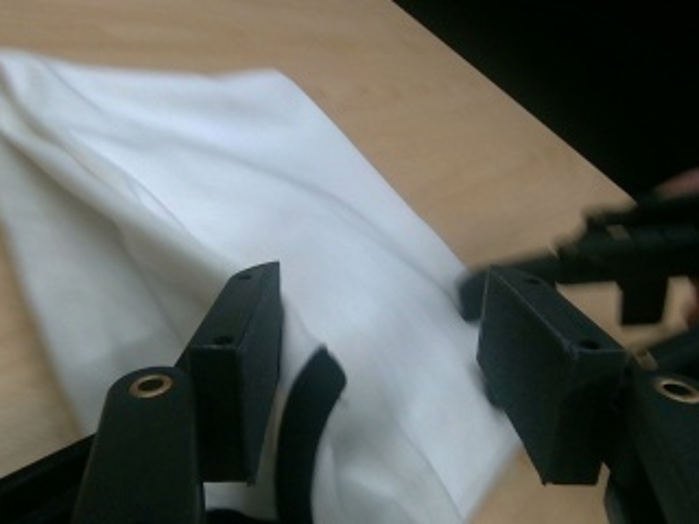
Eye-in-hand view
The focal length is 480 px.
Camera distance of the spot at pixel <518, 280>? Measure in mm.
It's 93 millimeters away.
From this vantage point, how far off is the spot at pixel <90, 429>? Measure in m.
Close to 0.108 meters.
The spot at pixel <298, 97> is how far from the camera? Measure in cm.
Maybe 26.6 centimeters.
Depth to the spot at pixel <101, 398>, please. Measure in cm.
The spot at pixel <101, 398> sits about 10.4 centimeters away.
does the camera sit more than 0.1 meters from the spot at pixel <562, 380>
No
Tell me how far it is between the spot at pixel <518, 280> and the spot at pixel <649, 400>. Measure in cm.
My estimate is 3.4 centimeters.
